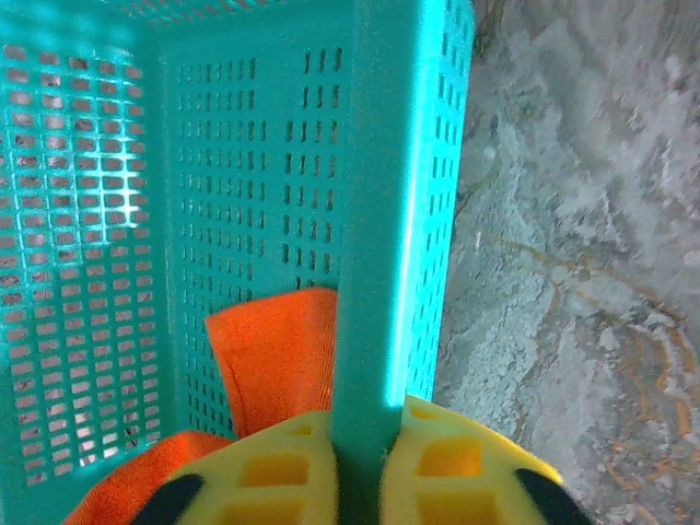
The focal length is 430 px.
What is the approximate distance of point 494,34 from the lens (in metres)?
0.165

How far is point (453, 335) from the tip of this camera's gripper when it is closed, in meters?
0.110

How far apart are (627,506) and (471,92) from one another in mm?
176

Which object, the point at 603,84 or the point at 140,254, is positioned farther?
the point at 140,254

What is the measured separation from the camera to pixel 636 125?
14.7 centimetres

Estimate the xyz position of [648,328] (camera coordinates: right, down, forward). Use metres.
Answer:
(0.108, 0.024, 0.154)

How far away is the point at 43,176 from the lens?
0.699 feet

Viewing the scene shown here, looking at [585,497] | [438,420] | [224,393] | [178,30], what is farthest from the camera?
[224,393]

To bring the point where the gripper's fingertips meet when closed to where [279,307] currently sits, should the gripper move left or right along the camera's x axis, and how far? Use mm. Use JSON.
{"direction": "left", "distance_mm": 36}

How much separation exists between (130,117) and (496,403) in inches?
9.63

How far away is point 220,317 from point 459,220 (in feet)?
0.448

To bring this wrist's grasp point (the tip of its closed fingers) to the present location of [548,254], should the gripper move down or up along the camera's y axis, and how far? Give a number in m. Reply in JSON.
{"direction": "up", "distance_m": 0.039}

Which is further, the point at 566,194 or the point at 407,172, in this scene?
the point at 566,194

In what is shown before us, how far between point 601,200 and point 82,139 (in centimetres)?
24.8

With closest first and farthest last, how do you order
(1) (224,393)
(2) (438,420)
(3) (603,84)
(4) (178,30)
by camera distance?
(2) (438,420) → (3) (603,84) → (4) (178,30) → (1) (224,393)

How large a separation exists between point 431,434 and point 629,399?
0.129 meters

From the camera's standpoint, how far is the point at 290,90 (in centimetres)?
19.2

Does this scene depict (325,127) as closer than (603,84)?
No

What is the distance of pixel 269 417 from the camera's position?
224mm

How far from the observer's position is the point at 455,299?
190mm

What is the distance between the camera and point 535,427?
180mm

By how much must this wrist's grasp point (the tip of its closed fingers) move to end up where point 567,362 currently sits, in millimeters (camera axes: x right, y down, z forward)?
(85, 5, 77)

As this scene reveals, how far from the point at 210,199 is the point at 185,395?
0.133m

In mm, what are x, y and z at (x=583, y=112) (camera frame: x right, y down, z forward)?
(84, -55, 154)

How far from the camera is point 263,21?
0.195 metres

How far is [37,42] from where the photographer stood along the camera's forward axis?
203 millimetres

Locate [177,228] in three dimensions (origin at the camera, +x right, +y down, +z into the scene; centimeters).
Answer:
(-10.6, -2.1, 26.0)
